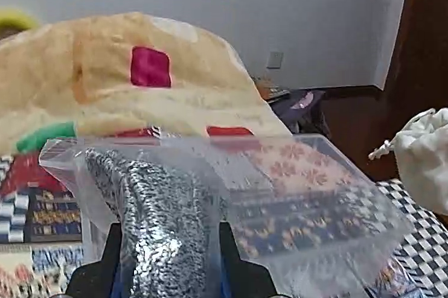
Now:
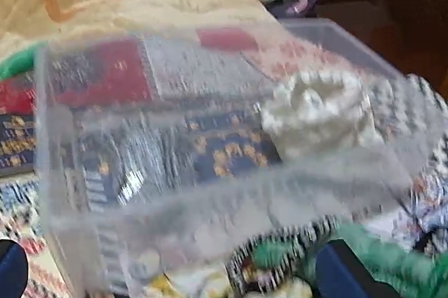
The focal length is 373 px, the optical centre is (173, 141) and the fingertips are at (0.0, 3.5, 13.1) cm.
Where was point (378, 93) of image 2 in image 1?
[361, 196]
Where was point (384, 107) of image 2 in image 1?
[365, 208]
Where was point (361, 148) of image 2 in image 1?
[338, 242]
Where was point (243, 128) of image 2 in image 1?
[241, 219]
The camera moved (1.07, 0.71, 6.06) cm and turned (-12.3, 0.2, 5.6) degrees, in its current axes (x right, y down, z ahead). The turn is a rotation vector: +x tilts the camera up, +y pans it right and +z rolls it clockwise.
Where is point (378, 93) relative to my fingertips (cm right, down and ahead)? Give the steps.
Match in image 1: (361, 196)
Lens distortion: too large to triangulate
Estimated depth ≈ 26.2 cm
Right of the camera ≈ 16.3 cm
Down from the camera ≈ -3.8 cm
From the fingertips = (right, down, depth) − fingertips = (16.3, -3.8, 26.2) − (0.0, 3.5, 13.1) = (16.3, -7.3, 13.1) cm
Between the fingers? no
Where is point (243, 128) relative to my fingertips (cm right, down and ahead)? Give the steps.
Match in image 1: (241, 219)
Lens distortion: small
Without the rotation = (241, 219) rotated by (12.3, -0.2, -5.6) degrees = (242, 131)
Parallax in y = 131 − 128 = 3 px, too small to triangulate
Estimated depth ≈ 30.1 cm
Right of the camera ≈ 5.8 cm
Down from the camera ≈ -1.1 cm
From the fingertips = (right, down, depth) − fingertips = (5.8, -1.1, 30.1) − (0.0, 3.5, 13.1) = (5.8, -4.6, 17.0) cm
Between the fingers? no
